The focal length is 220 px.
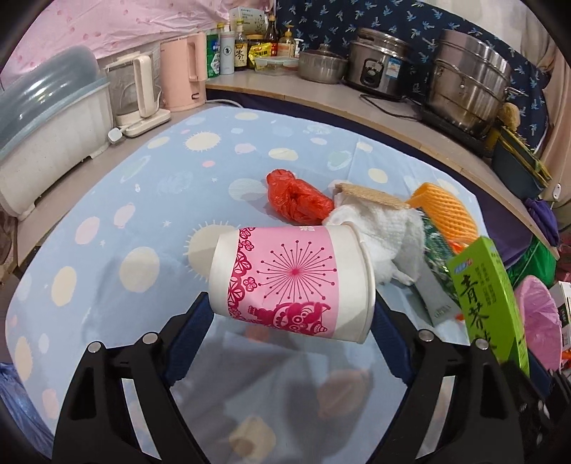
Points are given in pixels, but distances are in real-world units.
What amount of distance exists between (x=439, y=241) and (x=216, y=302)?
0.21 m

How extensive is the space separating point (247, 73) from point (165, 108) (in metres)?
0.37

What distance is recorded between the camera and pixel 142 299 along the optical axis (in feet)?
0.53

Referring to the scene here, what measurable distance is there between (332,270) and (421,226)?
0.453 feet

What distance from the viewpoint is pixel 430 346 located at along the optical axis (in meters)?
0.06

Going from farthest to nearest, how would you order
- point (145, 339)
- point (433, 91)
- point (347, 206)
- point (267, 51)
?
point (267, 51) > point (433, 91) > point (347, 206) > point (145, 339)

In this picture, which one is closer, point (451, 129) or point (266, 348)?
point (266, 348)

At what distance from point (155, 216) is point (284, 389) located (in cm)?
22.4

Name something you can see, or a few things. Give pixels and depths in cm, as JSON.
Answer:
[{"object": "empty pink paper cup", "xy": [291, 282], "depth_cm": 10.6}, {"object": "blue tablecloth", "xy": [143, 200], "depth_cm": 23.9}]

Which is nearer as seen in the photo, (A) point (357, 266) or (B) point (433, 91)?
(A) point (357, 266)

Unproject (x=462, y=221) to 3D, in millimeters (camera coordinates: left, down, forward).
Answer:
(-219, -13, 208)

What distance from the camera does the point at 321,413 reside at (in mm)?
123

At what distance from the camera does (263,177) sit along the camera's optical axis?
0.29 metres

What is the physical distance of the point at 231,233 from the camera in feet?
0.40

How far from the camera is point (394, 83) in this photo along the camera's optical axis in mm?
579

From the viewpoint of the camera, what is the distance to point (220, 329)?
0.527 feet

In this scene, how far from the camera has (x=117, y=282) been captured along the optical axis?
0.17 m

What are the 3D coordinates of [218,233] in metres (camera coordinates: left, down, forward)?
(0.069, 0.002, 0.220)
